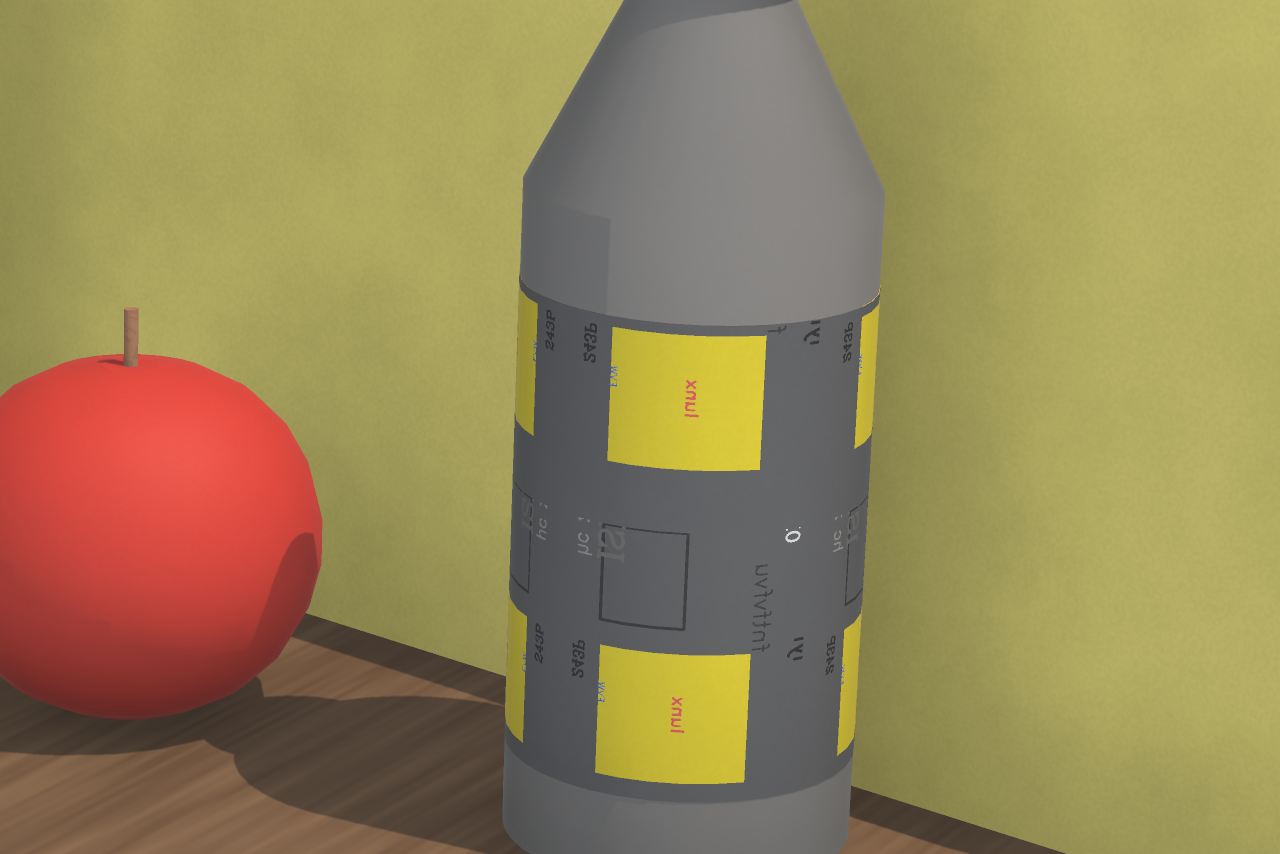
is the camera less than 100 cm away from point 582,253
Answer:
Yes.
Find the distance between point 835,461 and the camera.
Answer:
~66.9 cm.
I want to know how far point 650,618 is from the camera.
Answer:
~66.6 cm.
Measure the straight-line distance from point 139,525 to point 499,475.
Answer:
~8.0 cm.
